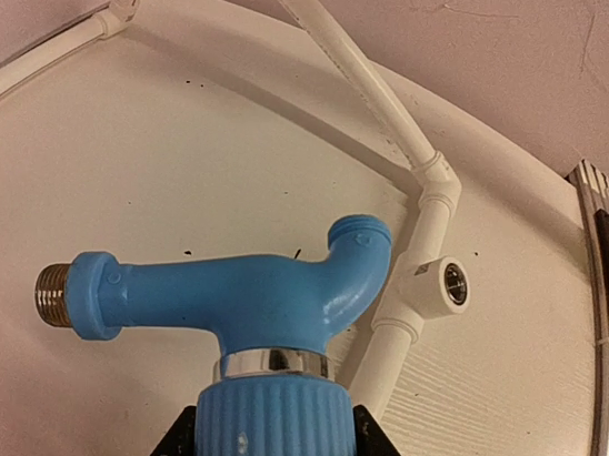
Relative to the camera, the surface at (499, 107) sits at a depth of 47.2 centimetres.
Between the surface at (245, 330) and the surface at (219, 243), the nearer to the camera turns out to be the surface at (245, 330).
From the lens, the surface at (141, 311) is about 8.9 centimetres away.
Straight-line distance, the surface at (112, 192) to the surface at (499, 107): 49.5 centimetres.
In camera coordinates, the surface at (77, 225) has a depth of 23.3 centimetres.
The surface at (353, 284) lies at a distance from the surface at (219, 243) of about 17.6 centimetres.
